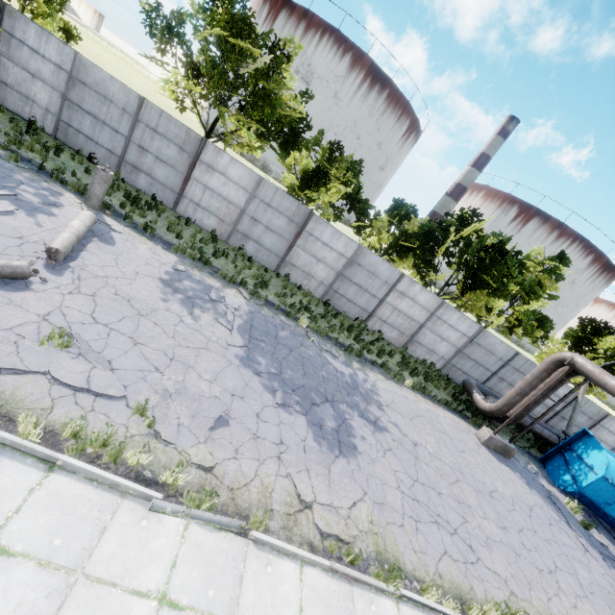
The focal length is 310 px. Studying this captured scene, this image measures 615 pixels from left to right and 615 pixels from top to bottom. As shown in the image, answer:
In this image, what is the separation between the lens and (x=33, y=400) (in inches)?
186

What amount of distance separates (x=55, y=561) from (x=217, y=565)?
1.96 metres

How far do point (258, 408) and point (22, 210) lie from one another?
8324 millimetres

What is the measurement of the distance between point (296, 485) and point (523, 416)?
12.7 metres

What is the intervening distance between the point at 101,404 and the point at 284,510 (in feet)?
12.3

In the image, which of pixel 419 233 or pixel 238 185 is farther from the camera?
pixel 419 233

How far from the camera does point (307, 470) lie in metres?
6.71

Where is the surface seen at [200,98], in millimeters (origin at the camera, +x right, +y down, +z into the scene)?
(-5493, -10716, 15766)

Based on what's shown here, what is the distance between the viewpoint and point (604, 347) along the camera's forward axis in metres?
23.0

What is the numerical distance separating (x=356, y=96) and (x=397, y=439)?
248ft

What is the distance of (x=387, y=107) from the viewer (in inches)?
2729

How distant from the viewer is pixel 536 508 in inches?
454

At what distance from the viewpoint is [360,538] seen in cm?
607

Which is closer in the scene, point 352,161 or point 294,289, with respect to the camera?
point 294,289

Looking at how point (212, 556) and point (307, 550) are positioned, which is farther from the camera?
point (307, 550)

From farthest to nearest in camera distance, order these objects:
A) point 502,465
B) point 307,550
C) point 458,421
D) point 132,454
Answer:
1. point 458,421
2. point 502,465
3. point 307,550
4. point 132,454

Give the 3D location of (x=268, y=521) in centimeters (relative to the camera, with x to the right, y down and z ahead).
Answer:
(-67, 368, 529)

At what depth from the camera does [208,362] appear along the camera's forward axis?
25.2 ft

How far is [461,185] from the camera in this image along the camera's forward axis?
230ft

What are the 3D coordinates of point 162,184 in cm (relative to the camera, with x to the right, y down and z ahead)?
(-688, -583, 1463)

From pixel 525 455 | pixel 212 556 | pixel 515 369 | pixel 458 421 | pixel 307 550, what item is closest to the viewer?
pixel 212 556

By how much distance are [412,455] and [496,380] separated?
1255 centimetres

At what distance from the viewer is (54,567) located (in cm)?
346
